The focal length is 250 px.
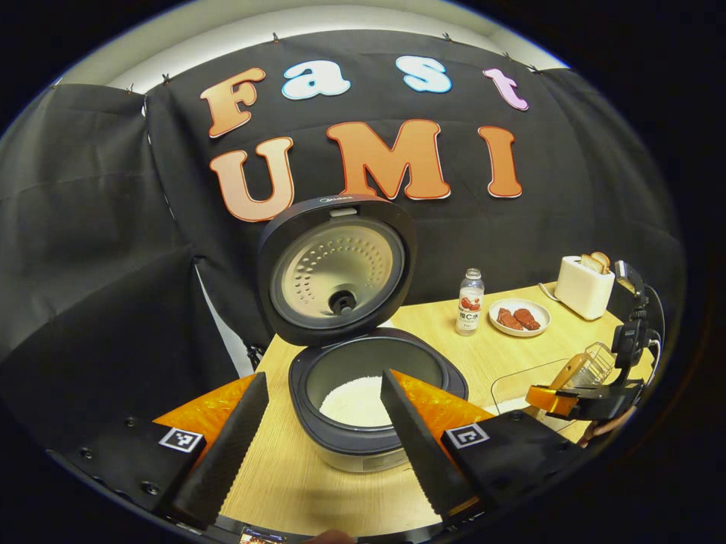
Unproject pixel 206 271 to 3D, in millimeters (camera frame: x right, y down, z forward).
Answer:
(-638, -4, 846)

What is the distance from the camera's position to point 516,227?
2.387 ft

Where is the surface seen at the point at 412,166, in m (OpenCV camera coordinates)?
(0.166, -0.365, 0.675)

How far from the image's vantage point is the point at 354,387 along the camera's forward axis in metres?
0.408

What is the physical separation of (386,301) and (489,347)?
0.364 metres

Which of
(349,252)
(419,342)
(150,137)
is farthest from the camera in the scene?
(150,137)

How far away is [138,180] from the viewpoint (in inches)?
21.14

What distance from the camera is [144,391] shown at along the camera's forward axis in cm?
43.3

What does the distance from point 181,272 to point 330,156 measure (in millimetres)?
738

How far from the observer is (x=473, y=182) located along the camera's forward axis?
685 mm

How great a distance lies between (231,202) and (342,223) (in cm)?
65.8

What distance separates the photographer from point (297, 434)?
1.088 ft

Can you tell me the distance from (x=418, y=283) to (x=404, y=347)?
479mm

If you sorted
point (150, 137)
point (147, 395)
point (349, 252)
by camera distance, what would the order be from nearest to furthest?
point (349, 252) → point (147, 395) → point (150, 137)

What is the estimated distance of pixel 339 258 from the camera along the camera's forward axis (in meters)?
0.334

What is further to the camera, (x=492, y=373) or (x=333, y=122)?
(x=333, y=122)

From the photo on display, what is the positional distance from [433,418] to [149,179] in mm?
1093

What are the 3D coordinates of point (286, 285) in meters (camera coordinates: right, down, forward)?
(-0.103, 0.020, 0.312)

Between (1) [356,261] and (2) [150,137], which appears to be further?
(2) [150,137]

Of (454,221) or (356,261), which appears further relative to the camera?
(454,221)

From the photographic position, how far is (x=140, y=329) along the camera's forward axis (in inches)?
19.49

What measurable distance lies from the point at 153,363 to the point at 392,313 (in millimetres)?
779

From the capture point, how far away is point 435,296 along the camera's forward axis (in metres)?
0.862
